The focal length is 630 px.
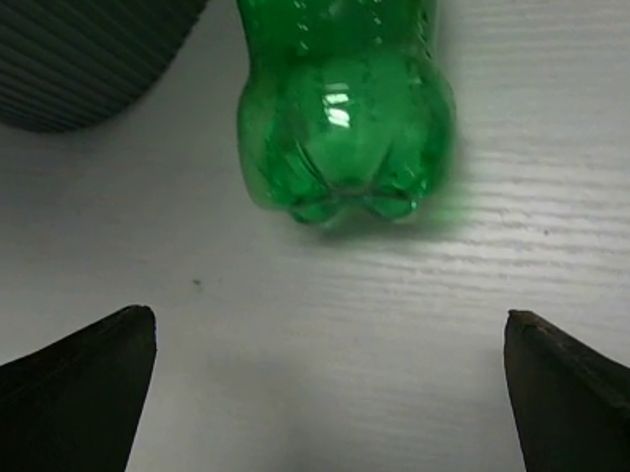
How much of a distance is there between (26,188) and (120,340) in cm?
13.9

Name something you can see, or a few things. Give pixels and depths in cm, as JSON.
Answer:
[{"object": "green bottle", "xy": [345, 72], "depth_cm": 16.1}]

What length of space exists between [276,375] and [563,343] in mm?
113

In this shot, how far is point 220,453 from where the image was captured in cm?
20.7

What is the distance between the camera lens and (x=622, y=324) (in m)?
0.178

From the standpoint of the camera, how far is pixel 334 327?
0.203m

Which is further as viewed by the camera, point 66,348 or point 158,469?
point 158,469

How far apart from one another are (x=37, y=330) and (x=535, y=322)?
7.18 inches

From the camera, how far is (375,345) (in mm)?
198

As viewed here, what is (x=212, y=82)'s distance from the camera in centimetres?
22.9

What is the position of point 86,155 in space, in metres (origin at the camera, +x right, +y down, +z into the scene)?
(-0.085, -0.030, 0.240)

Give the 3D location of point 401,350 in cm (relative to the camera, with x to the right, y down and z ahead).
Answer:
(2.7, 3.6, 19.6)

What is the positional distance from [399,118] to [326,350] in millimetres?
80

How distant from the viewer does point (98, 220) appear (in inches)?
9.22

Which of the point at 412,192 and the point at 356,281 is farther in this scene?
the point at 356,281

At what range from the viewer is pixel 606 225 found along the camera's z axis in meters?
0.184

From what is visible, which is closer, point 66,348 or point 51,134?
point 66,348

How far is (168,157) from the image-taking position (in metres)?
0.230
